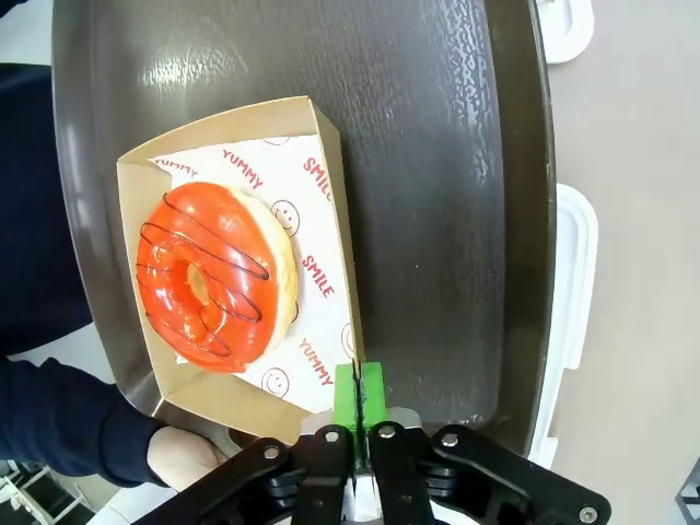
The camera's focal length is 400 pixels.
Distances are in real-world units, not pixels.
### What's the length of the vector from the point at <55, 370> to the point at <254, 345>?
26.8cm

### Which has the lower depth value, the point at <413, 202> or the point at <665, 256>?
the point at <413, 202>

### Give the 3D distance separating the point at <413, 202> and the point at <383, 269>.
3.4cm

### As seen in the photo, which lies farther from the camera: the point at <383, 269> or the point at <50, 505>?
the point at <50, 505>

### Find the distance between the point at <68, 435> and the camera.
24.6cm

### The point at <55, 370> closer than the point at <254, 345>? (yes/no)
no

